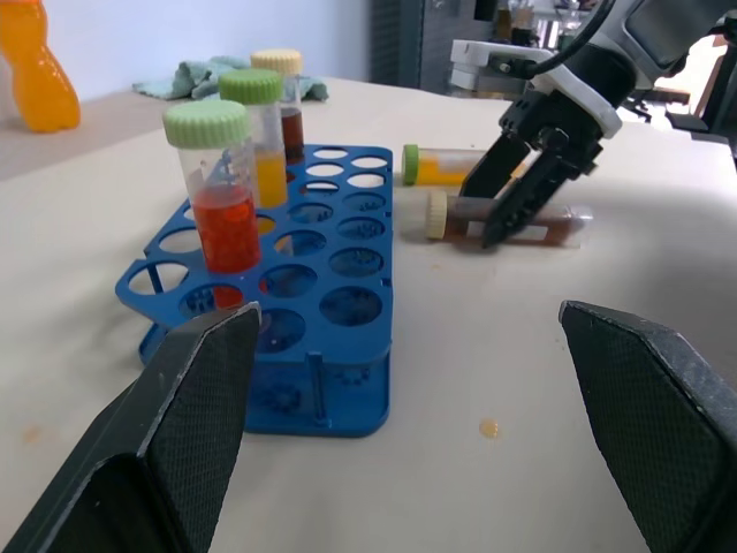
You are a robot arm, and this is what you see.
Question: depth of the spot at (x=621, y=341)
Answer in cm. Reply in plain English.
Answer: About 7.8 cm from the camera.

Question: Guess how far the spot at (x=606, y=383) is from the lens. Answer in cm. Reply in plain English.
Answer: It's about 8.3 cm away.

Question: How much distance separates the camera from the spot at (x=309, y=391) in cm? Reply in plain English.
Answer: It's about 20.6 cm away.

